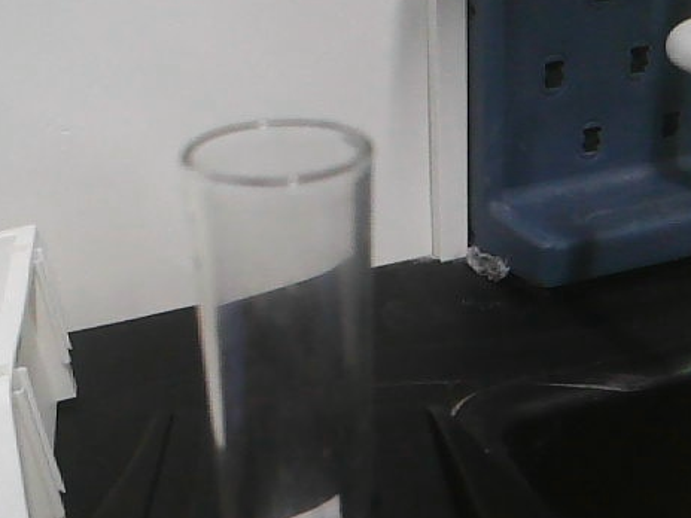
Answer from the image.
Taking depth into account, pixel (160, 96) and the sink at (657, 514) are 16.8 inches apart.
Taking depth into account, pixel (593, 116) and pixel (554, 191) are 2.5 inches apart.
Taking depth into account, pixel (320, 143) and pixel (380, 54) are 18.5 inches apart.
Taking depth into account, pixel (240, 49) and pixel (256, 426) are 18.1 inches apart.
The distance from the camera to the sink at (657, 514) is 19.1 inches.
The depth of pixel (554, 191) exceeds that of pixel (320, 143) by 19.5 inches.
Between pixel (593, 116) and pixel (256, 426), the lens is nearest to pixel (256, 426).
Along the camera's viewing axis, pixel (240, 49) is 20.2 inches out.
